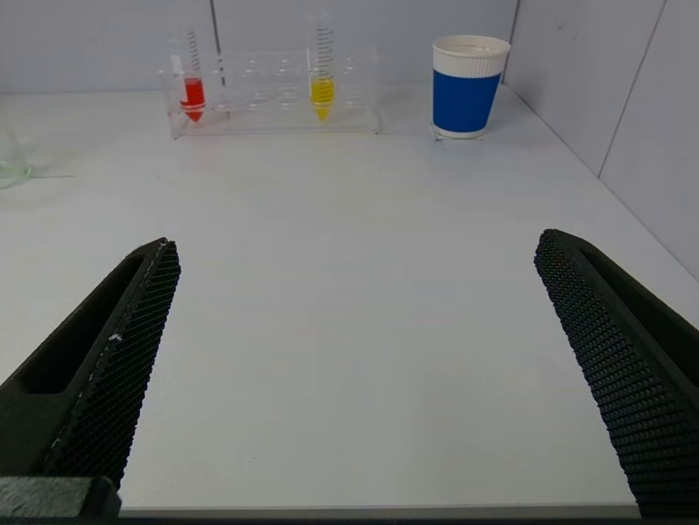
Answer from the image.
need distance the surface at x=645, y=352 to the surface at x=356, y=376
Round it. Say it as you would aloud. Seven inches.
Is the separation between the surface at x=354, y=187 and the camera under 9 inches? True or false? False.
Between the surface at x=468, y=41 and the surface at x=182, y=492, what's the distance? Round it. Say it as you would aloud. Twenty inches.
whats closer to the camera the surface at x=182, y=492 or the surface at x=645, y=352 The surface at x=645, y=352.
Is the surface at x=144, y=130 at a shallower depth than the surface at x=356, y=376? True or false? False.
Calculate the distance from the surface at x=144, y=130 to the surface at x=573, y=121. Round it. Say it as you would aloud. Eighteen inches.
